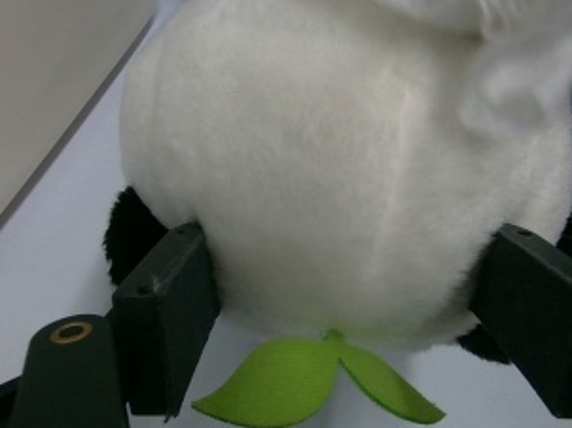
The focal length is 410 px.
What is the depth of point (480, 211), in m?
0.079
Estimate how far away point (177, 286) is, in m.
0.071
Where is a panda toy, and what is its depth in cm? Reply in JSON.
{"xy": [347, 118], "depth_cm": 7.3}
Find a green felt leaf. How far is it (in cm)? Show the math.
Location: (273, 394)
Opposite edges: (237, 423), (327, 344)
Size in the image = sqrt((327 - 237)**2 + (423 - 344)**2) = 120 px
True size ~ 2.3 cm
Depth = focal length * true size / size in the image = 410 * 2.3 / 120 = 7.9 cm
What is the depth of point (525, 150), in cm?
8.0
